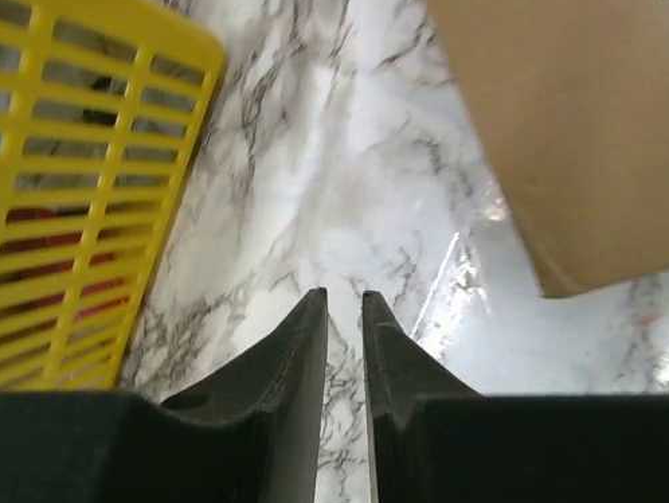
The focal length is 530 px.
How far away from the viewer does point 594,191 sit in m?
0.127

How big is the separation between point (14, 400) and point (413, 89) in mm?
232

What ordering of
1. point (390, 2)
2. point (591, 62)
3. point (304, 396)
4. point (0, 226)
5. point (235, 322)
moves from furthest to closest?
point (235, 322)
point (390, 2)
point (0, 226)
point (591, 62)
point (304, 396)

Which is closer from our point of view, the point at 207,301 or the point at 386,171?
the point at 386,171

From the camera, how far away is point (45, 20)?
180 mm

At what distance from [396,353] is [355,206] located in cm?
17.3

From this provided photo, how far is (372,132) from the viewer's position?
10.02 inches

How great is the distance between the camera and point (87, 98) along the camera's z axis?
0.212 m

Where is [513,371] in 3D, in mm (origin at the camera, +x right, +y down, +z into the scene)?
(83, 55, 239)

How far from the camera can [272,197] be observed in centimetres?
28.5

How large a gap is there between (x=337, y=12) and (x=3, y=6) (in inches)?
5.56

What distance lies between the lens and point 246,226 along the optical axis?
0.969 feet

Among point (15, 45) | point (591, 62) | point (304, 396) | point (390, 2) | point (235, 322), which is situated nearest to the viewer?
point (304, 396)

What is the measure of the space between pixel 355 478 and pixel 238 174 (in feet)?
0.580

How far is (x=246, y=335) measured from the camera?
30.5 cm

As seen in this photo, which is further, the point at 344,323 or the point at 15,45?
the point at 344,323

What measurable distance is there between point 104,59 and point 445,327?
7.35 inches

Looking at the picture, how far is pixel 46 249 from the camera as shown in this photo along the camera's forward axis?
235 mm

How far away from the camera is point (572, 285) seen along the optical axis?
0.133 meters

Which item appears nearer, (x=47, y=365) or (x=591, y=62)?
(x=591, y=62)

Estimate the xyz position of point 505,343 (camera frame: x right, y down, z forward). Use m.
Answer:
(0.079, 0.042, 0.239)

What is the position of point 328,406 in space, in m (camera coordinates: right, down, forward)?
(-0.003, 0.084, 0.287)

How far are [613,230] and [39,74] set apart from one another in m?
0.192
